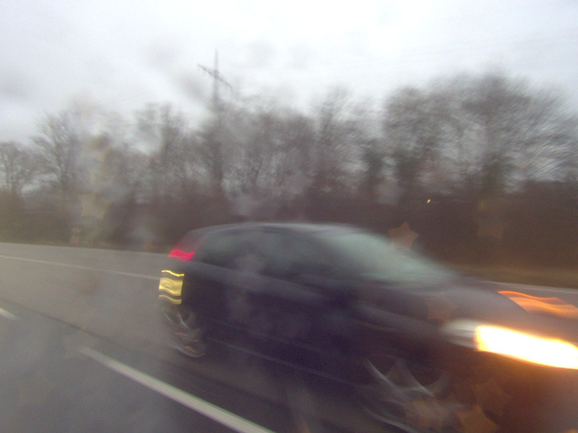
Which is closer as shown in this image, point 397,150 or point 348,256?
point 348,256

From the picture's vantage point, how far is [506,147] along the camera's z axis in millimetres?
16966

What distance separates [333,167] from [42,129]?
2348 inches

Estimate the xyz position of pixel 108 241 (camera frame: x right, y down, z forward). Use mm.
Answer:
(-13041, 1735, 27867)

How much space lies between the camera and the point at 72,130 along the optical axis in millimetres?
59716

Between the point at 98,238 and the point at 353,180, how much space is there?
63.5 ft

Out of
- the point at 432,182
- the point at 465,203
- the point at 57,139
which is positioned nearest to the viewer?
the point at 465,203

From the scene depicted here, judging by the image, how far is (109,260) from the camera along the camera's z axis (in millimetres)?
14592

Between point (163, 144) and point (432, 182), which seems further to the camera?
point (163, 144)

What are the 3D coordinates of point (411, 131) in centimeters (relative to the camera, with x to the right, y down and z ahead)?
(785, -531, 2548)

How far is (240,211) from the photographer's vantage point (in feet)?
74.6

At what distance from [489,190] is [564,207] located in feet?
13.1

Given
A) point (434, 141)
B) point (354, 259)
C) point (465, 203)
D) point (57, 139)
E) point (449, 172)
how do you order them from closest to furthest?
point (354, 259) → point (465, 203) → point (449, 172) → point (434, 141) → point (57, 139)

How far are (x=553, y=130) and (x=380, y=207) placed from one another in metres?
7.80

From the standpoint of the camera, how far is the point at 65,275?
1070 centimetres

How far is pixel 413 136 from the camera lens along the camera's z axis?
28.3 m

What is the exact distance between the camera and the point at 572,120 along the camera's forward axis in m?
35.6

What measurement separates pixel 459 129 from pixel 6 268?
25.6 metres

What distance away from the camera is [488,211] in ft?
46.4

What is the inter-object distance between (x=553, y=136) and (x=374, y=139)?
11962mm

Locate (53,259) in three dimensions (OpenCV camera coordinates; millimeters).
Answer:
(-9491, 1681, 15446)

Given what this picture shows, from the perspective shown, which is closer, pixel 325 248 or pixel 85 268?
pixel 325 248

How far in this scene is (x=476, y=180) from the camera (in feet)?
56.5
